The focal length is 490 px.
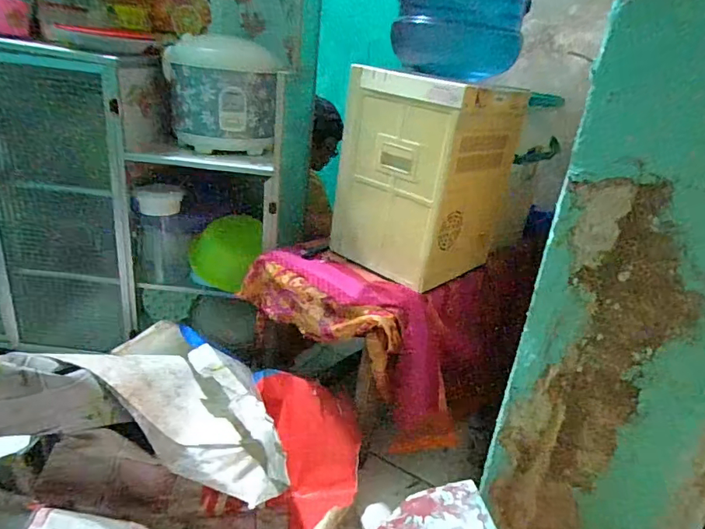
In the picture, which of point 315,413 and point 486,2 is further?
point 315,413

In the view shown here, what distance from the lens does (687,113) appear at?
0.930ft

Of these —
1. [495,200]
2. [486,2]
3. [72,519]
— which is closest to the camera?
[72,519]

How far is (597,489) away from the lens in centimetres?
38.5

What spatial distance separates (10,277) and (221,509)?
2.540ft

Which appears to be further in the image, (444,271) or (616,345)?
(444,271)

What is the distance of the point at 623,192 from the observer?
307 mm

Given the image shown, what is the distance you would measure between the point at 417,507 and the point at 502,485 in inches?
3.65

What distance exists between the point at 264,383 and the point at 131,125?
0.661m

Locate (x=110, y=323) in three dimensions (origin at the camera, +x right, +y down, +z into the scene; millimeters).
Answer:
(-723, 176, 1473)

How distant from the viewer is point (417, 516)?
370mm

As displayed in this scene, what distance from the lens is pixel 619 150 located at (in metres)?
0.303

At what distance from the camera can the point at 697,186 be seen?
290 mm

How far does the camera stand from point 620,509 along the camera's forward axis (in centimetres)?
38.2

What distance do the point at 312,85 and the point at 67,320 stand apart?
96.9 centimetres

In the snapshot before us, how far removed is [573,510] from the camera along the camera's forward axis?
1.318 feet

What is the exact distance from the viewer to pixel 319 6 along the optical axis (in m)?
1.373

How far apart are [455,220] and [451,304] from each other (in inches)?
7.55

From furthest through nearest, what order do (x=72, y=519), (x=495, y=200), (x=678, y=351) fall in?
(x=495, y=200)
(x=72, y=519)
(x=678, y=351)

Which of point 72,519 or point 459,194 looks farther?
point 459,194

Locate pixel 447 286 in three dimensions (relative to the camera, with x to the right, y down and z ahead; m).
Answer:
(0.211, 0.049, 1.073)

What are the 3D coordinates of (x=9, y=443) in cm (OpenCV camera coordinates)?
(-60.0, 31.3, 86.8)

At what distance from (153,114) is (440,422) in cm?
94.8
